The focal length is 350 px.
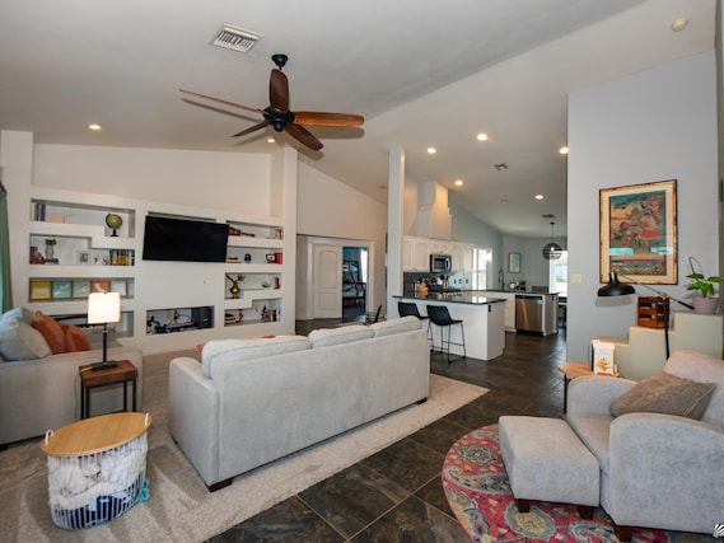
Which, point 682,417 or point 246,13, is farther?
point 246,13

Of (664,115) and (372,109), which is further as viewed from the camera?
(372,109)

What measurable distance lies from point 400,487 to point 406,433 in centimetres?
74

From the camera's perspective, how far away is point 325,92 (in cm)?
433

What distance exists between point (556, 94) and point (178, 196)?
5.85 meters

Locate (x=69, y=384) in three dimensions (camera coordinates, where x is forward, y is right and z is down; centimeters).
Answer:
(284, -233, 90)

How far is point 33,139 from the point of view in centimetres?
477

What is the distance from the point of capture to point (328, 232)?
27.2 ft

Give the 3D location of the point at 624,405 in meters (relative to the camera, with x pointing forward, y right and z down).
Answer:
(2.13, 1.60, 0.81)

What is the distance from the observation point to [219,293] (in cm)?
619

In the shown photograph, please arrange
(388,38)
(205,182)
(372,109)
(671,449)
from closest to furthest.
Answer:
1. (671,449)
2. (388,38)
3. (372,109)
4. (205,182)

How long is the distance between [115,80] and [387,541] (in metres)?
4.51

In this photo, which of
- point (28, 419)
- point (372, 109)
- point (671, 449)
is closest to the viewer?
point (671, 449)

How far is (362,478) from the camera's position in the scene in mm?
2282

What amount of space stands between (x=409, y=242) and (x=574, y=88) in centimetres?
353

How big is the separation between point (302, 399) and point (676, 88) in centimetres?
454

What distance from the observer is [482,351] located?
17.2ft

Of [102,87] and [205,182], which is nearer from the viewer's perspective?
[102,87]

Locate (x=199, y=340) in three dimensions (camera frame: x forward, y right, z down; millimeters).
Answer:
(6014, -2761, 1164)

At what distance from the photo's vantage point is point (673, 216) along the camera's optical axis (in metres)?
3.46

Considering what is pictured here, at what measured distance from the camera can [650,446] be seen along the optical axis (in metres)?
1.71

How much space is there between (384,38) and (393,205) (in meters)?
2.99

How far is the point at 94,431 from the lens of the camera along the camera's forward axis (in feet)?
6.67
